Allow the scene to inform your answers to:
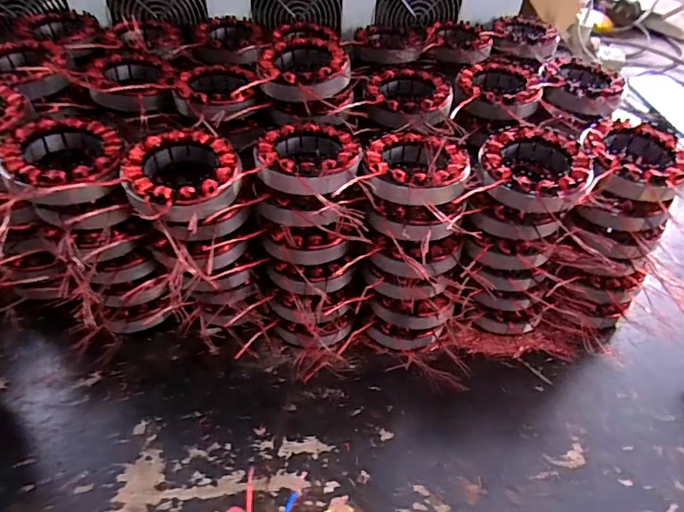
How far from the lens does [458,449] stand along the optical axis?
1.302 ft

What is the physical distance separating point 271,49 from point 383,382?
338mm

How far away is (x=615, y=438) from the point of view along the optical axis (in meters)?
0.404

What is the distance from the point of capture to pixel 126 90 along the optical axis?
44.1 centimetres

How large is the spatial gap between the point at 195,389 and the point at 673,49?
1.251 m

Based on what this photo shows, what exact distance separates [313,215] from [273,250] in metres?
0.058

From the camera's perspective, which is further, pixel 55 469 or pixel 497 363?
pixel 497 363

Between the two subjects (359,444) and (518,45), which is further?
(518,45)

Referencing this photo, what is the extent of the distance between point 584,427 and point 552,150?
24.6cm

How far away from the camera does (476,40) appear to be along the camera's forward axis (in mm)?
567

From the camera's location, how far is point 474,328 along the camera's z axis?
48.6 centimetres

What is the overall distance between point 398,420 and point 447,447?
1.82 inches

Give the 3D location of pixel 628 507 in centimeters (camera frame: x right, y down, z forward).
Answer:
(22.7, 19.9, 36.7)

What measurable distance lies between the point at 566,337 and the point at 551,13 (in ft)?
2.468

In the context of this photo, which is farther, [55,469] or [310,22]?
[310,22]

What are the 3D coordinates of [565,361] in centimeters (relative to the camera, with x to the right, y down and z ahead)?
(22.0, 10.4, 45.6)

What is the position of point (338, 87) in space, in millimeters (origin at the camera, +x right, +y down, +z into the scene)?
(-3, -160, 441)

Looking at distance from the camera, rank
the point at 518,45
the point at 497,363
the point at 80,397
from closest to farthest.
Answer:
1. the point at 80,397
2. the point at 497,363
3. the point at 518,45

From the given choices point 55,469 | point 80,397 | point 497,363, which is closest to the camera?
point 55,469

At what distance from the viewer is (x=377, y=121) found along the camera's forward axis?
1.520ft

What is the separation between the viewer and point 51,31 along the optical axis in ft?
1.759

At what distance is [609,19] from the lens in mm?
1123

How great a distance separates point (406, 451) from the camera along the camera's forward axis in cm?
39.3
